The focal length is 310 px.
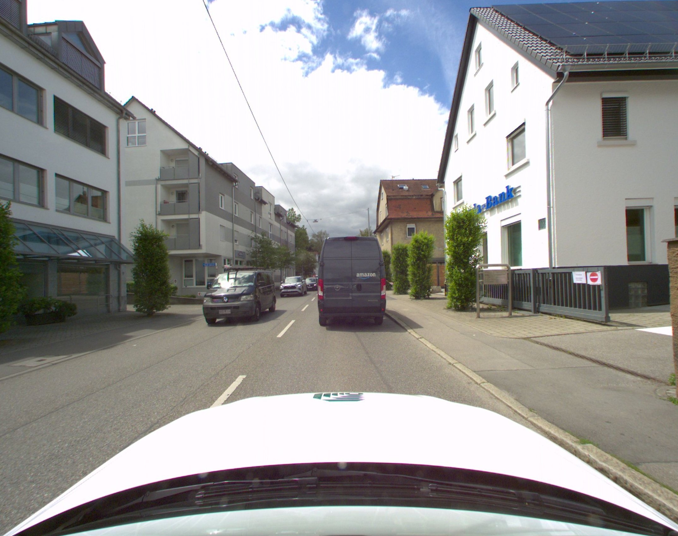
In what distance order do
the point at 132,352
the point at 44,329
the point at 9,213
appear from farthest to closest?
the point at 44,329, the point at 9,213, the point at 132,352

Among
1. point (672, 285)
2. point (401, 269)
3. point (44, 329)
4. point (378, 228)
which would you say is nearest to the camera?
point (672, 285)

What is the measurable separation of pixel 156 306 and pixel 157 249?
2488 millimetres

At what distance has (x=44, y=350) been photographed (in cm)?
699

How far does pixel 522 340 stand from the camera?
22.1 ft

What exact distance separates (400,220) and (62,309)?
3136cm

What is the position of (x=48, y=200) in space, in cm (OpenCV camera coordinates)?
(-1173, -266, 1226)

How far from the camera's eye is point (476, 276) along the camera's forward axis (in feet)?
38.7

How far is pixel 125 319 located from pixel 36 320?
8.65 ft

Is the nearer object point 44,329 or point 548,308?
point 548,308

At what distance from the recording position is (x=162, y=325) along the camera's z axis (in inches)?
424

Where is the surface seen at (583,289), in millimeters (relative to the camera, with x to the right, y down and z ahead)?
(6344, 555, 8063)

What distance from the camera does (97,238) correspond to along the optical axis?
47.2 ft

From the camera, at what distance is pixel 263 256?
32795 millimetres

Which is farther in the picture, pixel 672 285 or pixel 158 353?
pixel 158 353

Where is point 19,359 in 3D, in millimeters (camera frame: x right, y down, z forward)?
(-6639, 1883, 6213)

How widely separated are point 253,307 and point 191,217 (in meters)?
17.4

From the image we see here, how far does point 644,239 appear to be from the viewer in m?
9.61

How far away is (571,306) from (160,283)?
51.7 feet

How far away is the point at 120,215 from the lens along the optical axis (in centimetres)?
1594

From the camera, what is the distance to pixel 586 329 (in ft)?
23.3

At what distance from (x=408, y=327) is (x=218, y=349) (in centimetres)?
507

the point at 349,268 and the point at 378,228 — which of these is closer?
the point at 349,268
